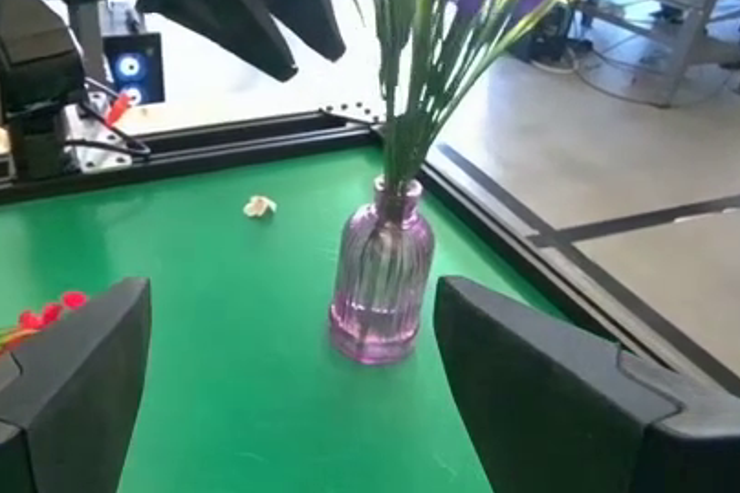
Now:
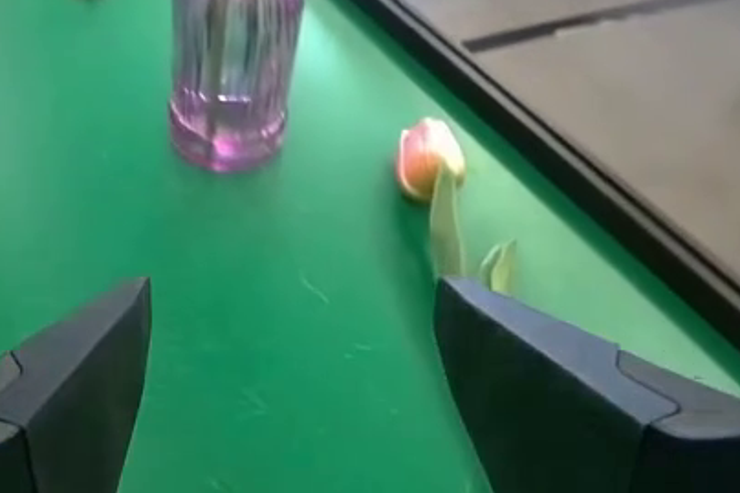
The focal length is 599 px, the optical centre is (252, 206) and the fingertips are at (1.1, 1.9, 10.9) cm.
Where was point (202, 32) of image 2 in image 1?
[360, 264]
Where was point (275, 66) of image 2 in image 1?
[414, 291]
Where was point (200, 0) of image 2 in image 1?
[360, 243]
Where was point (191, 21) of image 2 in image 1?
[352, 256]
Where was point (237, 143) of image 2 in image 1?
[382, 343]
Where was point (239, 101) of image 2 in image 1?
[385, 313]
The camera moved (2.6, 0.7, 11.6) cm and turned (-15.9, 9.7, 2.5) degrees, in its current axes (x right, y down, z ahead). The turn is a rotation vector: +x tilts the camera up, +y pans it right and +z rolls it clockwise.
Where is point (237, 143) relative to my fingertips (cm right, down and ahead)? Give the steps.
Match in image 1: (382, 343)
Lens distortion: small
Without the rotation = (382, 343) rotated by (15.9, -9.7, -2.5) degrees = (278, 170)
Parallax in x = 278 − 237 = 41 px
Pixels from centre = 278 − 252 = 26 px
Depth = (focal length × move right − pixels from centre × move ahead) ÷ parallax = (599 × 2.6 − 26 × 11.6) ÷ 41 = (1557.4 − 301.6) ÷ 41 = 1255.8 ÷ 41 = 30.6 cm
Right of the camera = (x − centre x) × depth ÷ focal length = (237 − 252) × 30.6 ÷ 599 = -0.8 cm
Down from the camera = (y − centre y) × depth ÷ focal length = (143 − 206) × 30.6 ÷ 599 = -3.2 cm
Offset = (right, down, depth) − fingertips = (-0.8, -3.2, 30.6) − (1.1, 1.9, 10.9) = (-1.9, -5.1, 19.7) cm
Between the fingers? no
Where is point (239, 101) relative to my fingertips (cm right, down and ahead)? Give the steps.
Match in image 1: (385, 313)
Lens distortion: small
Without the rotation = (385, 313) rotated by (15.9, -9.7, -2.5) degrees = (281, 141)
Parallax in x = 281 − 239 = 42 px
Pixels from centre = 281 − 252 = 29 px
Depth = (focal length × move right − pixels from centre × move ahead) ÷ parallax = (599 × 2.6 − 29 × 11.6) ÷ 42 = (1557.4 − 336.4) ÷ 42 = 1221 ÷ 42 = 29.1 cm
Right of the camera = (x − centre x) × depth ÷ focal length = (239 − 252) × 29.1 ÷ 599 = -0.6 cm
Down from the camera = (y − centre y) × depth ÷ focal length = (101 − 206) × 29.1 ÷ 599 = -5.1 cm
Offset = (right, down, depth) − fingertips = (-0.6, -5.1, 29.1) − (1.1, 1.9, 10.9) = (-1.7, -7.0, 18.2) cm
Between the fingers? no
